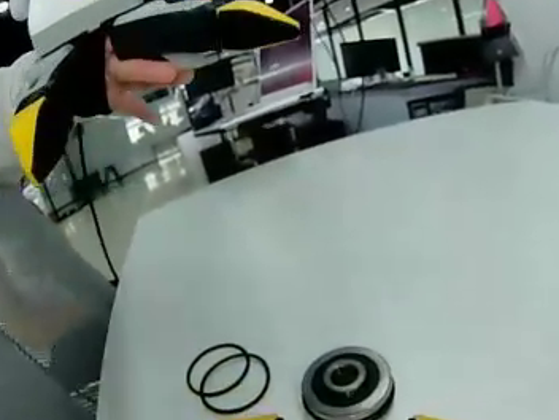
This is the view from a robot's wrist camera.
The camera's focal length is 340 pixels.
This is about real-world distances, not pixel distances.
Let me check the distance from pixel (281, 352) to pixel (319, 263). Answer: About 9.6 cm
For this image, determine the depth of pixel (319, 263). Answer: About 26.7 cm
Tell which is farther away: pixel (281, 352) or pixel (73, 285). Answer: Pixel (73, 285)
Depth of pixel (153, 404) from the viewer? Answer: About 17.1 cm
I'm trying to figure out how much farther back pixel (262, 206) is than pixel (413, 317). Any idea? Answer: About 25.9 cm
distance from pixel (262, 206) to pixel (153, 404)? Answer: About 29.9 cm
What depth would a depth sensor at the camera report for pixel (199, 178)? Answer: About 406.3 cm
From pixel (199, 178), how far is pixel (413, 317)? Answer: About 405.5 cm
